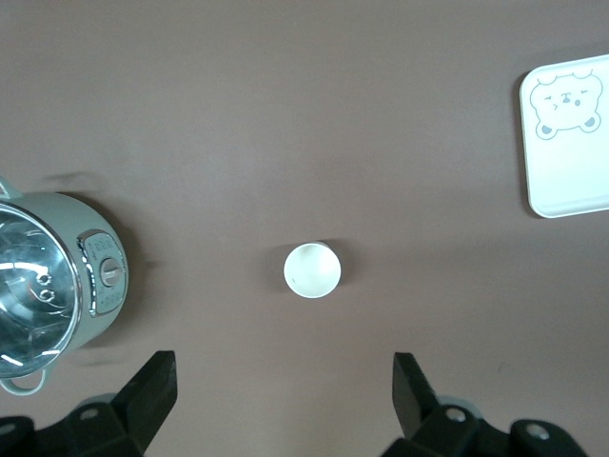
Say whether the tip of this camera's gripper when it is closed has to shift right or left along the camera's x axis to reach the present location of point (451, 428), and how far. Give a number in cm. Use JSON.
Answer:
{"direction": "right", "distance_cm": 4.9}

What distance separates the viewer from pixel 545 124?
541 millimetres

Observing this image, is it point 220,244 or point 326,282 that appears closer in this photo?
point 326,282

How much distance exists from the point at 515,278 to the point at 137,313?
2.022 feet

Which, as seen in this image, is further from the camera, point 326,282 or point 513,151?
point 513,151

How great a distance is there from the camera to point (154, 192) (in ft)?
1.918

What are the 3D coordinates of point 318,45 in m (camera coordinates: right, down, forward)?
(0.016, -0.277, 0.543)

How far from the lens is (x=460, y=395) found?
1.995 ft

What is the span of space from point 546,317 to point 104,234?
0.699 meters

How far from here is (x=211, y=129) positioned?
567mm

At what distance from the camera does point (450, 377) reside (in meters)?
0.605

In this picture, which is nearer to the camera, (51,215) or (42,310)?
(51,215)

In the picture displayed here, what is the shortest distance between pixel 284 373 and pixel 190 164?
0.375 meters

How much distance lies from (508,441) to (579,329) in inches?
24.66

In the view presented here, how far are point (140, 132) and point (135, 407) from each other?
0.542 meters

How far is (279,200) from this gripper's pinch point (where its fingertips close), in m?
0.429

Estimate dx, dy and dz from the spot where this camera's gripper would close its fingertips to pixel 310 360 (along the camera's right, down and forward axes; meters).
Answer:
(0.016, 0.150, 0.447)

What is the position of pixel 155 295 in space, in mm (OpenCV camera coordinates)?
(-251, 104, 608)

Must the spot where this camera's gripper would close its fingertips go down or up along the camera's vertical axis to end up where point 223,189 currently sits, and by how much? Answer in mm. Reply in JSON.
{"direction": "up", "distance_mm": 129}

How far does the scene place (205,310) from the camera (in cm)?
60.8

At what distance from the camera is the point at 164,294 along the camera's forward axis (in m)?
0.608

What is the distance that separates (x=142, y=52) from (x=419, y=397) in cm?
61.8

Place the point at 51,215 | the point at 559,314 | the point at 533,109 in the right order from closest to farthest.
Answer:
the point at 51,215 < the point at 533,109 < the point at 559,314

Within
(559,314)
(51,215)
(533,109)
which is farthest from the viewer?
(559,314)

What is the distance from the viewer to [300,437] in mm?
631

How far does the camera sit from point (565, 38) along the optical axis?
1.731 ft

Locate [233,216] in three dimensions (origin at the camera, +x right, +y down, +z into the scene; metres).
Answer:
(-0.117, -0.025, 0.584)
